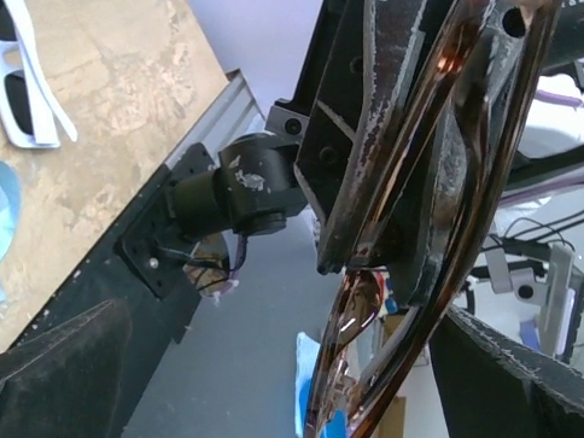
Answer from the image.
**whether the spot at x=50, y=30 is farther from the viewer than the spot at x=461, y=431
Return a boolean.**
true

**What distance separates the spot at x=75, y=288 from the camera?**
40.7 centimetres

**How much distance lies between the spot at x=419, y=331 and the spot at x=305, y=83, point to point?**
10.8 centimetres

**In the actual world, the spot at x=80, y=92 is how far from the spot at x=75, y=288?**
18.0 centimetres

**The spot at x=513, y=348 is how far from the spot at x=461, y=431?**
2.7 centimetres

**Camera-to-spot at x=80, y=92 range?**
46.8 centimetres

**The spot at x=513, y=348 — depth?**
10.3 centimetres

